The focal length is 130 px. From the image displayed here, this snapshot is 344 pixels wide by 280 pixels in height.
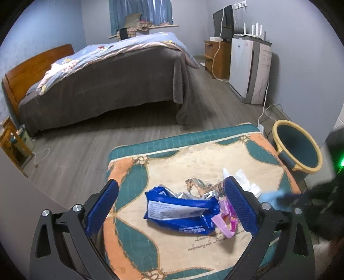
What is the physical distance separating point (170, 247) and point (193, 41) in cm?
340.5

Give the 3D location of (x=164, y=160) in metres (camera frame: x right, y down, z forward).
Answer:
(-0.021, 0.051, 0.353)

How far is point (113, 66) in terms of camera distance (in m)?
0.647

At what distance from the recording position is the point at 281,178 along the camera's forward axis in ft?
0.851

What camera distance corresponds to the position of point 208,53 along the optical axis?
4.651ft

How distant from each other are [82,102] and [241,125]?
99.8 cm

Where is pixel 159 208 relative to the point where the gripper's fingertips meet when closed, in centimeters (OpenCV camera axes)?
(-2.4, 8.8, 9.1)

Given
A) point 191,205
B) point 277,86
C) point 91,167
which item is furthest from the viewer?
point 277,86

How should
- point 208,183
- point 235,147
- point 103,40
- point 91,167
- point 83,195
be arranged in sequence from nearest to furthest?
point 208,183 < point 235,147 < point 83,195 < point 91,167 < point 103,40

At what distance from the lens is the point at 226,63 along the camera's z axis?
1314mm

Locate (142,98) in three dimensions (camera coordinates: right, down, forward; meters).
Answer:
(-0.184, -0.269, 0.767)

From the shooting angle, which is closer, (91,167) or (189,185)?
(189,185)

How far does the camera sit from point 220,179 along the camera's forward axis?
30.4 centimetres

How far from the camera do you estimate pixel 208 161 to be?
345 millimetres

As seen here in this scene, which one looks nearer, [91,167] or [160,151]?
[160,151]

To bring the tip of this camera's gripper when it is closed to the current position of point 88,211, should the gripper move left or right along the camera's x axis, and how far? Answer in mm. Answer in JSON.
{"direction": "left", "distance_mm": 52}

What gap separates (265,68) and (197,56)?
2.318 metres

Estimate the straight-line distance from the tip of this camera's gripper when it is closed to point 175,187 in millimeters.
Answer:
186

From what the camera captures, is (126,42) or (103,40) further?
(103,40)

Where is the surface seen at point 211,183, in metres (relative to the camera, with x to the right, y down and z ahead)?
(0.095, 0.100, 0.300)

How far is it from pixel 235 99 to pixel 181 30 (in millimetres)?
2458

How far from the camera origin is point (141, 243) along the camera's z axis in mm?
205

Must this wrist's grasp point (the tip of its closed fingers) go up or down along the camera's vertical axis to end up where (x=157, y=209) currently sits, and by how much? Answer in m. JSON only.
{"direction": "down", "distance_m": 0.089}

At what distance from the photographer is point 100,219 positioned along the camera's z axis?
0.227ft

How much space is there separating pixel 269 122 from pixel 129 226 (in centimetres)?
107.2

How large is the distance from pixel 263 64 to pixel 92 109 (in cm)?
138.2

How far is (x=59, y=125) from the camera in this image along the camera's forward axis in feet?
2.962
